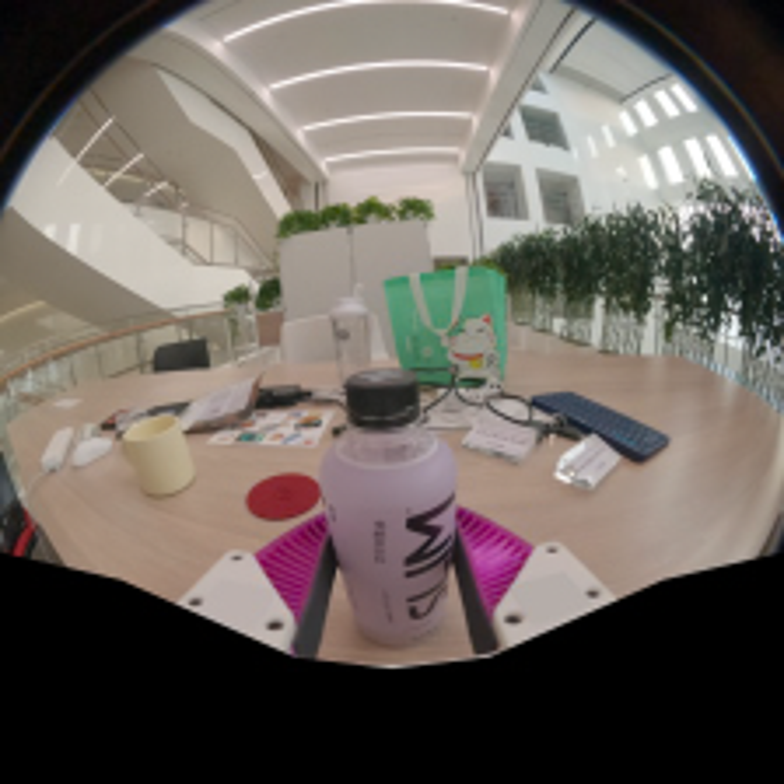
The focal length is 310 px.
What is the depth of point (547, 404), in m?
0.525
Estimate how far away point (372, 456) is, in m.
0.099
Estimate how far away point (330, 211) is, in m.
2.741
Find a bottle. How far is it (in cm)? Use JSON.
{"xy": [386, 484], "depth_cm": 9.4}
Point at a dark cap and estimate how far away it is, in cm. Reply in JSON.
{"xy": [372, 397], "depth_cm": 9.6}
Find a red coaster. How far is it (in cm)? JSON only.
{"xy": [281, 495], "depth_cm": 32.0}
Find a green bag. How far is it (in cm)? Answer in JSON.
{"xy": [456, 316], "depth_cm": 63.7}
